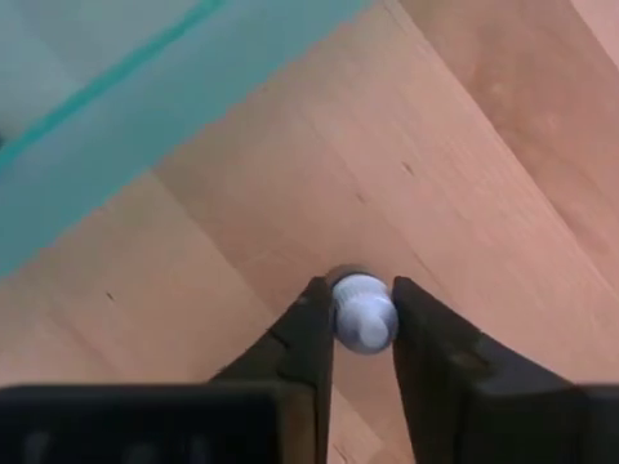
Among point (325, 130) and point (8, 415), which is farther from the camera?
point (325, 130)

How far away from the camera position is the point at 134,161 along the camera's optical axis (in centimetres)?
12.9

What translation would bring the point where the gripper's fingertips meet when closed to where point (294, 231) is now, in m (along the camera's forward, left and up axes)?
(0.024, 0.020, 0.019)

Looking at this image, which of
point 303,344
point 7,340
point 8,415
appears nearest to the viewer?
point 8,415

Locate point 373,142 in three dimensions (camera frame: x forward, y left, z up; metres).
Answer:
(0.133, -0.021, 0.029)

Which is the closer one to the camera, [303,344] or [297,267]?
[303,344]

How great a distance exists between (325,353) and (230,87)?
0.090 m

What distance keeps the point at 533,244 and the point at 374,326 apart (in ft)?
0.255

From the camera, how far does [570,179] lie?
0.138 m

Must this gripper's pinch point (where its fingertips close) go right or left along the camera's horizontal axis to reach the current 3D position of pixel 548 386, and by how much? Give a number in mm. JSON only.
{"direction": "right", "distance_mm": 17}

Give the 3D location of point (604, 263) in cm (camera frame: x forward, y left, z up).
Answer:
(13.9, -10.2, -1.1)

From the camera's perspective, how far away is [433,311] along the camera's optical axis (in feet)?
0.270

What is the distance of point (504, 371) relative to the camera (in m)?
0.059

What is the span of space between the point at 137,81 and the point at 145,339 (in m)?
0.078

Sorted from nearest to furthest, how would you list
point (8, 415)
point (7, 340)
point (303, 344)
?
point (8, 415), point (303, 344), point (7, 340)

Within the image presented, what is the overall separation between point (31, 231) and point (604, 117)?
0.616 feet

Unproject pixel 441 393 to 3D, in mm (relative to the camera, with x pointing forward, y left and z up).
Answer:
(69, -22, -27)

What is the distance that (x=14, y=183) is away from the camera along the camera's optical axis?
0.415ft

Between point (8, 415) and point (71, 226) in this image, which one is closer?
point (8, 415)

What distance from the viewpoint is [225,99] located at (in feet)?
0.426

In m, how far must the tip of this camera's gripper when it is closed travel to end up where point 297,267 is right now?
0.032

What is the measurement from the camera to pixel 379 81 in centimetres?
13.3

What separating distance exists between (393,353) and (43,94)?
12.4 centimetres

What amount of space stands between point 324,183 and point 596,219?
9.5 centimetres

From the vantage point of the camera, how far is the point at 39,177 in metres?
0.127

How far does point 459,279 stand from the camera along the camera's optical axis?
0.136 metres

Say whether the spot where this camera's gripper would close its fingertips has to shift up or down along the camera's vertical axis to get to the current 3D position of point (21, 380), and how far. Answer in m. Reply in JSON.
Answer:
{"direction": "down", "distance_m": 0.026}
